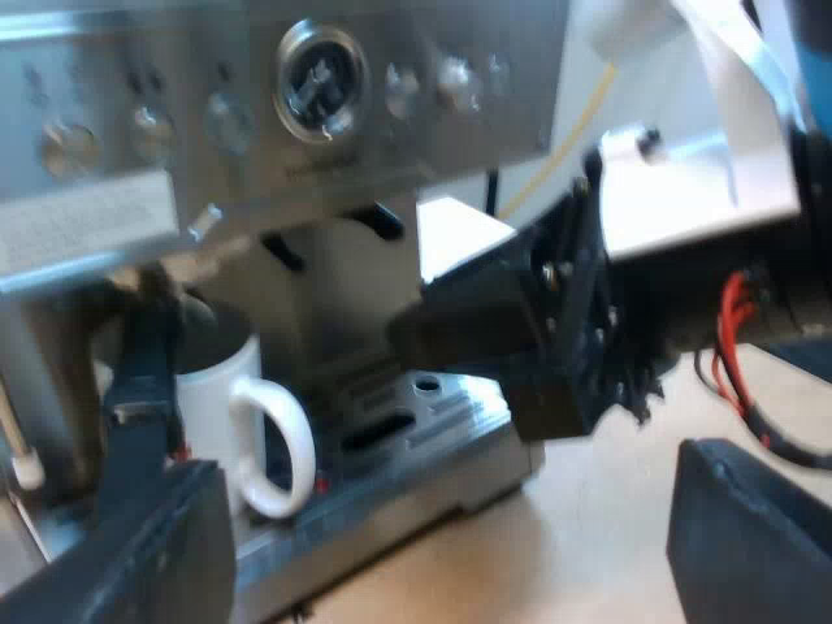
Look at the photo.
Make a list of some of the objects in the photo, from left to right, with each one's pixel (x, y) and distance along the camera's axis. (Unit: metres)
white mug: [222, 395], 0.388 m
silver espresso machine: [274, 159], 0.324 m

